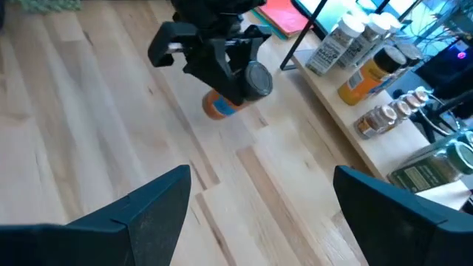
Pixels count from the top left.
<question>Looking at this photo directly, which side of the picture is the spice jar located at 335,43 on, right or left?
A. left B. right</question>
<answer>B. right</answer>
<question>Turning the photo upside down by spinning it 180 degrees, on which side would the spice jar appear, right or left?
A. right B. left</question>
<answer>B. left</answer>
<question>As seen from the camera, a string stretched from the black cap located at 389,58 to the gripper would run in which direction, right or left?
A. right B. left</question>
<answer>B. left</answer>
